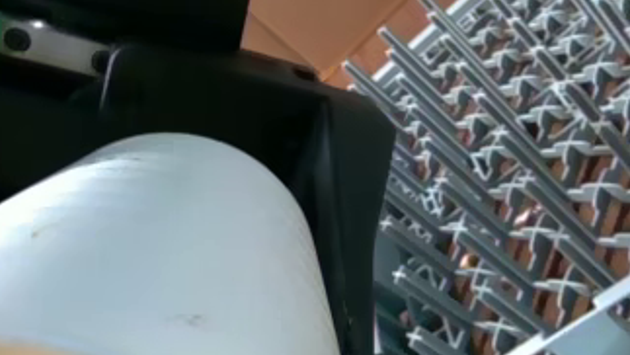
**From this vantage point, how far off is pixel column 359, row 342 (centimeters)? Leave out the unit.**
11.6

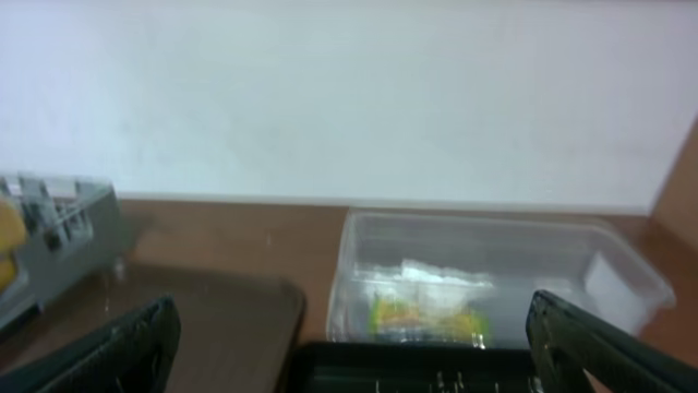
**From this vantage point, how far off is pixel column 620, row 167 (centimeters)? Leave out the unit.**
62.1

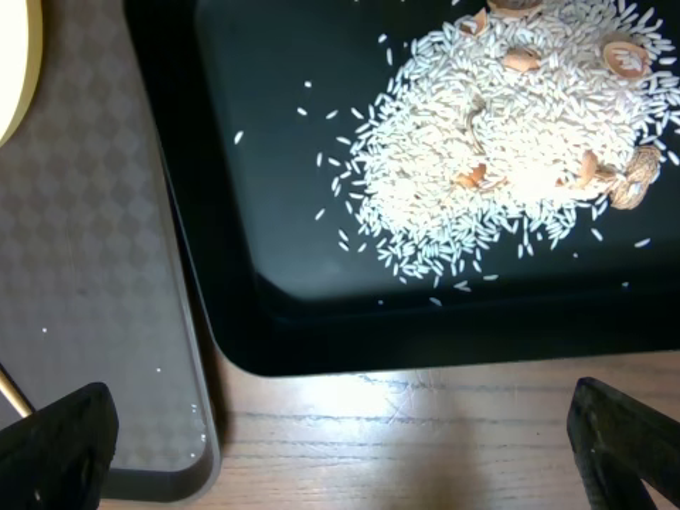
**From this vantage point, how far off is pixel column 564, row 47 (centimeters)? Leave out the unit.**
18.5

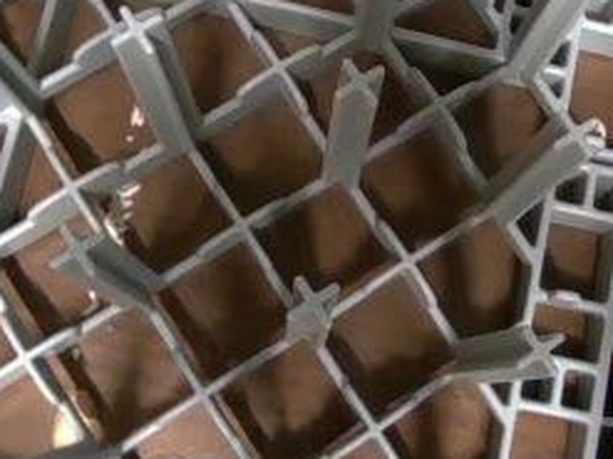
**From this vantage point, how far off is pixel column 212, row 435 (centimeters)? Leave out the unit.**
26.2

